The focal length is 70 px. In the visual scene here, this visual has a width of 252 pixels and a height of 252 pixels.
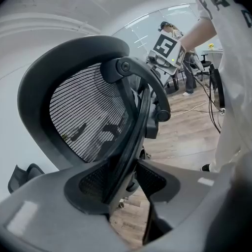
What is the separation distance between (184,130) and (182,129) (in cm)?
4.2

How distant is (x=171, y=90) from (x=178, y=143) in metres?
1.71

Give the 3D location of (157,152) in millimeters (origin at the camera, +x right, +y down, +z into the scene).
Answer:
(458, 388, 993)

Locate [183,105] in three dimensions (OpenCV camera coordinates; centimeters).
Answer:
(115.1, -40.3, 124.8)

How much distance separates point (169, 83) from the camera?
2.16 meters

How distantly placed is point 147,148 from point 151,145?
0.08 metres

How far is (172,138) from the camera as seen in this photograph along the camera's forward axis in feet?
3.23

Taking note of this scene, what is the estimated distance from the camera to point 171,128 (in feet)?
3.62

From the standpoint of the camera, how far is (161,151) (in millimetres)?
963

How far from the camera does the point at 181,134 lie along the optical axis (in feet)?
3.09

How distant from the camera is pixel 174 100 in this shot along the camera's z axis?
58.95 inches

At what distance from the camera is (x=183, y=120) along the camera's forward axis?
1.07m

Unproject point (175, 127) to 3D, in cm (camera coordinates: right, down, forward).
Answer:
(79.7, 3.0, 107.2)

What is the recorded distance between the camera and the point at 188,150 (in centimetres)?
75.4

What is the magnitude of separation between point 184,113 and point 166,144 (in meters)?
0.68

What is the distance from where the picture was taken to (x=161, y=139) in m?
1.09
